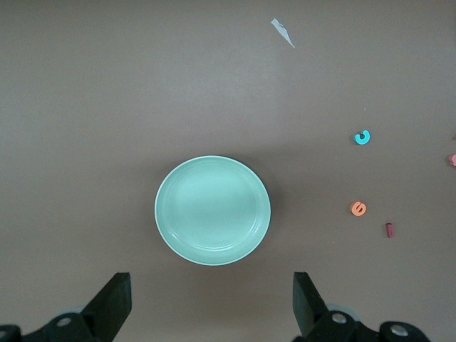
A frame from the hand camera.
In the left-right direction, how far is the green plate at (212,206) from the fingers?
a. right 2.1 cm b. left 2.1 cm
b
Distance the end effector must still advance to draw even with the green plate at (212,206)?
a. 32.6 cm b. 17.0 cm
a
